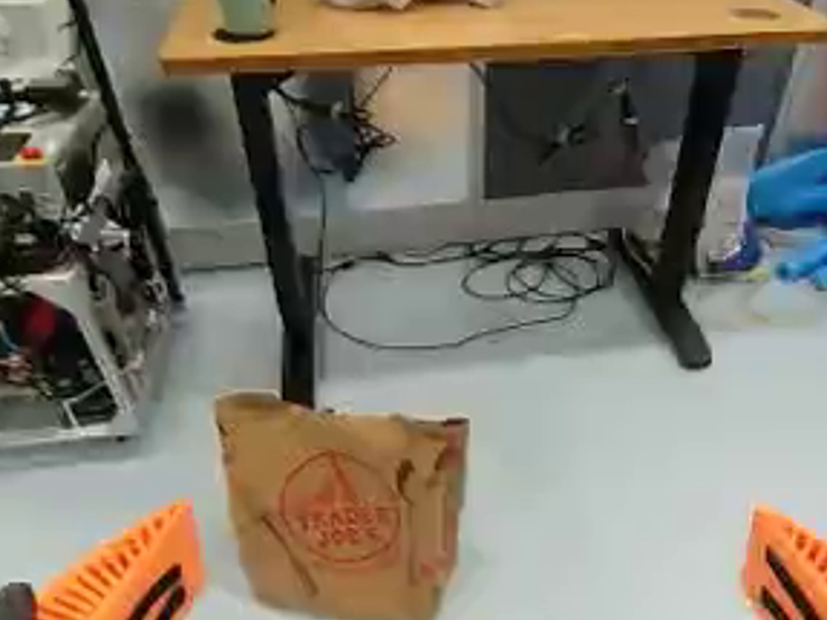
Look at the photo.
Question: Edge to edge, how wide is the brown paper bag?
Answer: 13.4 in.

